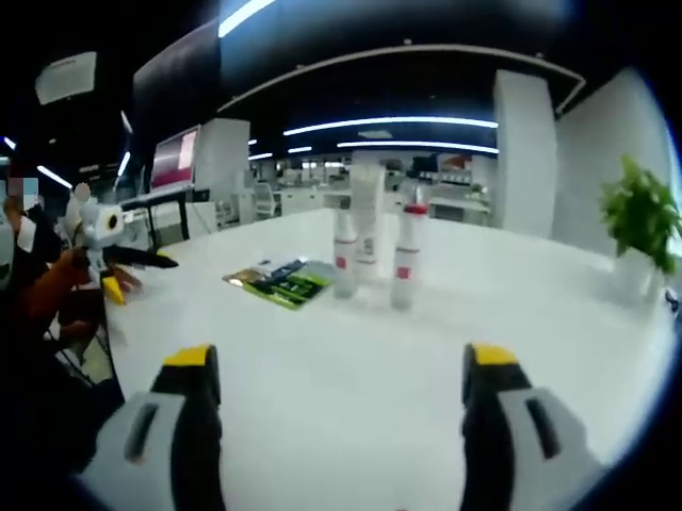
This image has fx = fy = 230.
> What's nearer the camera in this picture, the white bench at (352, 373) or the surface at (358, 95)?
The white bench at (352, 373).
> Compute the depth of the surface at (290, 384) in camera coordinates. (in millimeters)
190mm.
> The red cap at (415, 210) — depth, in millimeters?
315mm.
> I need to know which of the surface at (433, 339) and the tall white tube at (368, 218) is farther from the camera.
The tall white tube at (368, 218).
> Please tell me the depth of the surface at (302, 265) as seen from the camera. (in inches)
17.3in.
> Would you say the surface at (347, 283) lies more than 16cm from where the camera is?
Yep.
